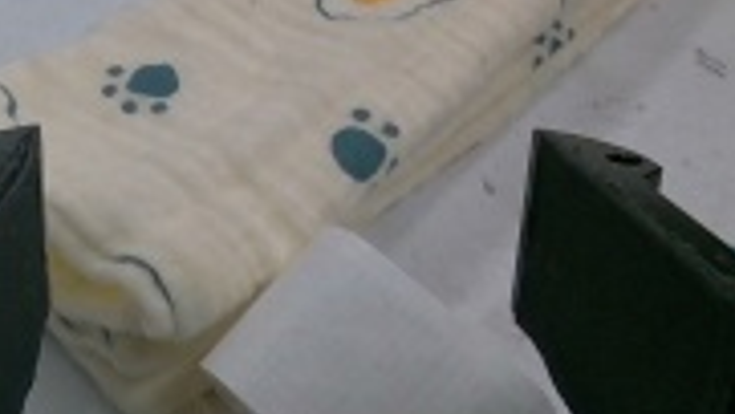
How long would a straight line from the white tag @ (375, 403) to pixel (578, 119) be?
Approx. 110 mm
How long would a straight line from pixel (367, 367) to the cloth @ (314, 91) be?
Approx. 59 mm
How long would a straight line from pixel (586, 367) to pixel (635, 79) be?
Approx. 141 mm
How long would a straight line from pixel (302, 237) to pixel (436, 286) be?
Approx. 41 mm
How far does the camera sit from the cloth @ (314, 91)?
Approx. 164 mm
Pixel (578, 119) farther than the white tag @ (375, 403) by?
Approx. 88 mm
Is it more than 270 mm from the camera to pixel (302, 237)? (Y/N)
N
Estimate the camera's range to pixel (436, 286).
Approx. 178 mm
